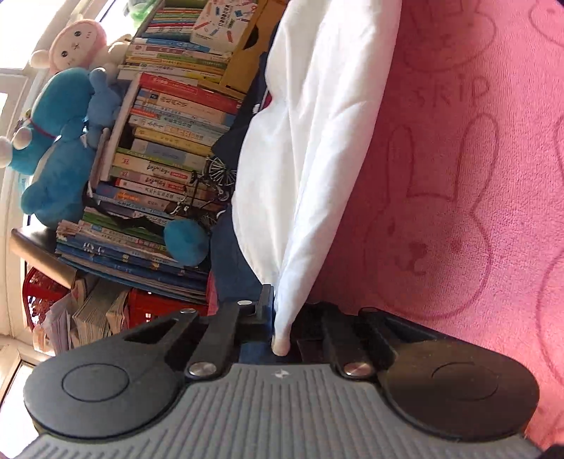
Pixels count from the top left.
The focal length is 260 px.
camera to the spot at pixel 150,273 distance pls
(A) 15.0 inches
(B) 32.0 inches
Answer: A
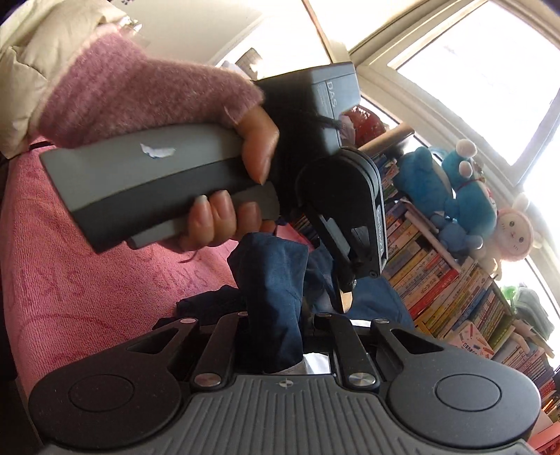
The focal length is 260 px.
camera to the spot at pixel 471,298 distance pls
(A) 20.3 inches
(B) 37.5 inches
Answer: A
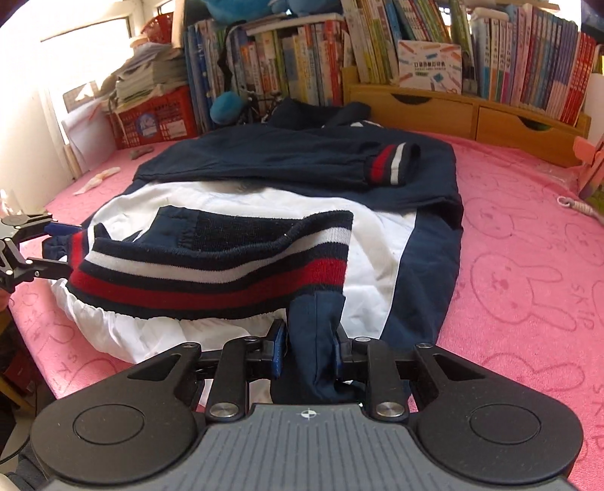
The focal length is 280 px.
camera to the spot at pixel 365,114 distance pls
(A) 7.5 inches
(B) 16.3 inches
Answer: B
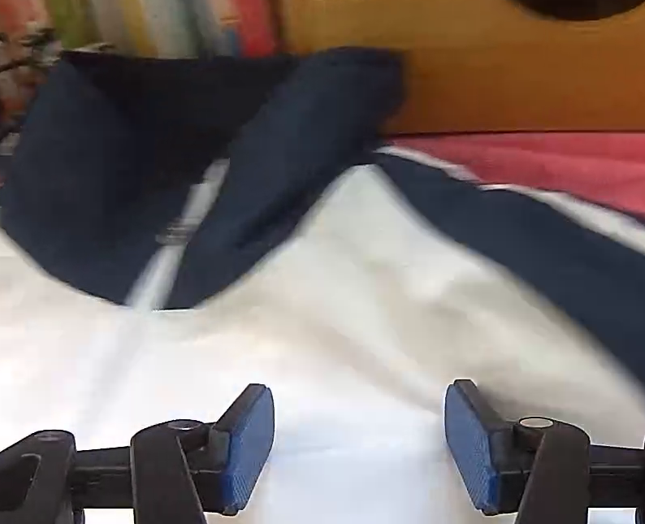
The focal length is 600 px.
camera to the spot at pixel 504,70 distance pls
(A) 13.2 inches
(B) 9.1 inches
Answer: B
